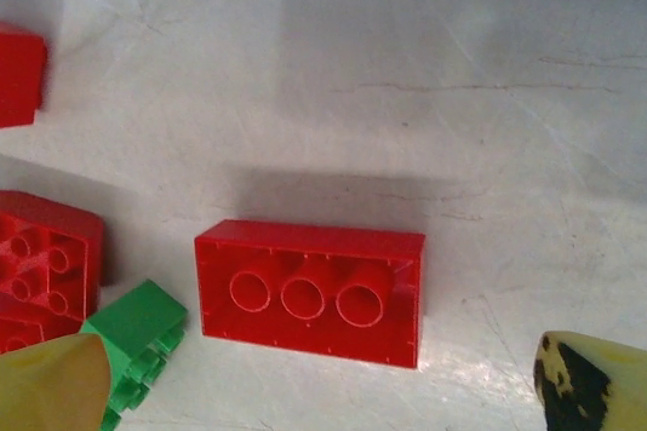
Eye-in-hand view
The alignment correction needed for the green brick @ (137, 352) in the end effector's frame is 56 mm to the left and 40 mm down.
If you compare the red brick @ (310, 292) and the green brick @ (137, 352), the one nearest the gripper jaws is the red brick.
